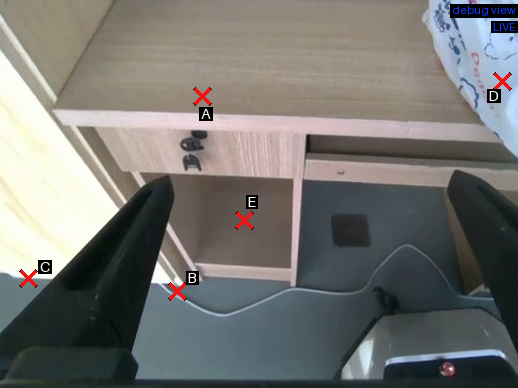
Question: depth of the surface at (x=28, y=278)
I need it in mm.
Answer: 1060

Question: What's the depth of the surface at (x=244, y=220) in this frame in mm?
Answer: 997

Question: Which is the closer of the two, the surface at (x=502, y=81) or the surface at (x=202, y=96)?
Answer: surface at (x=502, y=81)

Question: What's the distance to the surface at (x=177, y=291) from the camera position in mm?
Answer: 1012

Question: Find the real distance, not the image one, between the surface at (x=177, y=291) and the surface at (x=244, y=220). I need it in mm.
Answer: 280

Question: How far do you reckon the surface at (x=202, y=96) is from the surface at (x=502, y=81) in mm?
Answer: 330

